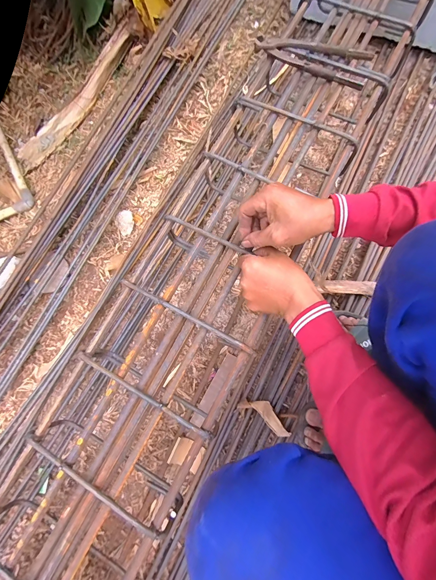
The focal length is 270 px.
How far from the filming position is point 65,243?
2.310 feet

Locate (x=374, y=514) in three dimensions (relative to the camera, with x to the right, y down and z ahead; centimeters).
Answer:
(13.7, 19.8, 23.8)

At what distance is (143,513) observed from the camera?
0.555 meters

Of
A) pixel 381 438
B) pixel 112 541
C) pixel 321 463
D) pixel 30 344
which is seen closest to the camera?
pixel 381 438

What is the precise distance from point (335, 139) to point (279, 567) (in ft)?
2.744

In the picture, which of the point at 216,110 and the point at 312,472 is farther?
the point at 216,110

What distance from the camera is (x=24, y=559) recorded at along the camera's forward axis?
53.9cm

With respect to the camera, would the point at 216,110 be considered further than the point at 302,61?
Yes

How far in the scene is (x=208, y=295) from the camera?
416mm

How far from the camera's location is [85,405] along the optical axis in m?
0.607

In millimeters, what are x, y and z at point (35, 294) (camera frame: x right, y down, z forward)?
(-461, 10, 684)

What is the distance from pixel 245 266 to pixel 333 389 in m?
0.178

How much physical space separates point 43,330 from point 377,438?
702 millimetres

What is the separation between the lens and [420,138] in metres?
0.704

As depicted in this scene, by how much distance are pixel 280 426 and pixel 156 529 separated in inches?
11.77

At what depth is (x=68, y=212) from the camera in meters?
0.644

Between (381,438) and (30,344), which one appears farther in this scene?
(30,344)

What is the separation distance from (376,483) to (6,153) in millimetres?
1085

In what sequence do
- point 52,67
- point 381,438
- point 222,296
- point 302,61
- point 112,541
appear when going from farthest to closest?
point 52,67 → point 112,541 → point 302,61 → point 222,296 → point 381,438

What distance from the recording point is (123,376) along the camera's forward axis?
0.395m

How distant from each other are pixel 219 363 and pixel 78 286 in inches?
16.14

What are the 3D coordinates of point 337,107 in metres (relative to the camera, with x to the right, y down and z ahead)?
(0.328, -0.504, 0.743)

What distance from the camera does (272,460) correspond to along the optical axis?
0.272m
